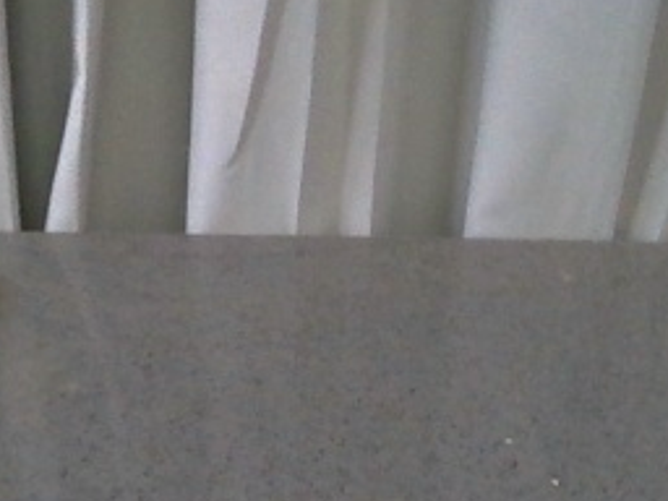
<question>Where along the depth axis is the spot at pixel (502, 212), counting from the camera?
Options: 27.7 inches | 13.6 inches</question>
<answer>27.7 inches</answer>
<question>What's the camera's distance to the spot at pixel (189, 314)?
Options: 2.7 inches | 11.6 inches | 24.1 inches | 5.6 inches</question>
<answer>24.1 inches</answer>
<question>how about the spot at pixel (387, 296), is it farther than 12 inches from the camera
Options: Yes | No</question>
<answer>Yes</answer>
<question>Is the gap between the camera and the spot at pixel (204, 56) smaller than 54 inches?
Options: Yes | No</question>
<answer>Yes</answer>
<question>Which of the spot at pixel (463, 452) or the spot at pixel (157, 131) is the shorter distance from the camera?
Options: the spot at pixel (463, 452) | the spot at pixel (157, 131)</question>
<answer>the spot at pixel (463, 452)</answer>
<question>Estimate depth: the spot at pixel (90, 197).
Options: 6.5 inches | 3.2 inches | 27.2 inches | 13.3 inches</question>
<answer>27.2 inches</answer>
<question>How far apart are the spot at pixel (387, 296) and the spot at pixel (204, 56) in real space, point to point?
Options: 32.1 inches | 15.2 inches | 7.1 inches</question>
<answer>7.1 inches</answer>
